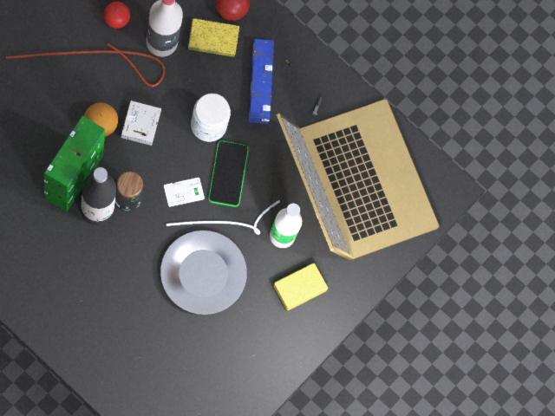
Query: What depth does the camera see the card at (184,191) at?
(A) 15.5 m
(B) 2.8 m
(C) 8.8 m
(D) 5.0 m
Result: D
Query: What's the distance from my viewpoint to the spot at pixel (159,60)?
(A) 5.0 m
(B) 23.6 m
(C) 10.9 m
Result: A
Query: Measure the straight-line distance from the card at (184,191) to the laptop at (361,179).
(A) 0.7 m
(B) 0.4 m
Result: B
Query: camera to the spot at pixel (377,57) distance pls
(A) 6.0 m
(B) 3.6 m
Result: A
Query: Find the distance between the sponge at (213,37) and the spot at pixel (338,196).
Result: 0.5 m.
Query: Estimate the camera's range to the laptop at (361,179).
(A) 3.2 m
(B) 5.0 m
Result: B
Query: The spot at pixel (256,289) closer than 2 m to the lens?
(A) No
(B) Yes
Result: A
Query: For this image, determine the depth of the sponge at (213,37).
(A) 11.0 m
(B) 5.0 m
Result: B
